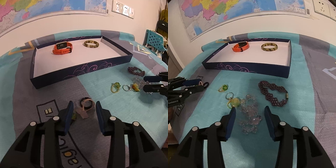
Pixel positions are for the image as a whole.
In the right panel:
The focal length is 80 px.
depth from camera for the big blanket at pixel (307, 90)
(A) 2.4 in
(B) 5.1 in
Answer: B
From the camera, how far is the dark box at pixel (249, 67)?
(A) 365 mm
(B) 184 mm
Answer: B
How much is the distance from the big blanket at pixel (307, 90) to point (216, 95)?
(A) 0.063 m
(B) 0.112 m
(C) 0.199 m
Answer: C
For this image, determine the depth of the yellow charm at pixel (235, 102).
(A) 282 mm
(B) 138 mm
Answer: B
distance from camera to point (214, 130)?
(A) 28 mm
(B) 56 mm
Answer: B
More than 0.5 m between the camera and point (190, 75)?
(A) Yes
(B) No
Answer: B
